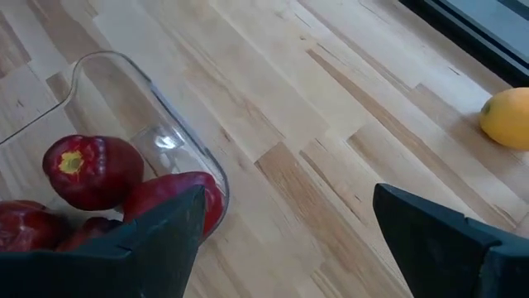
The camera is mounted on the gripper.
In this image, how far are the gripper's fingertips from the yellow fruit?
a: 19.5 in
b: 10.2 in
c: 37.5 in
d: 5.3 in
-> b
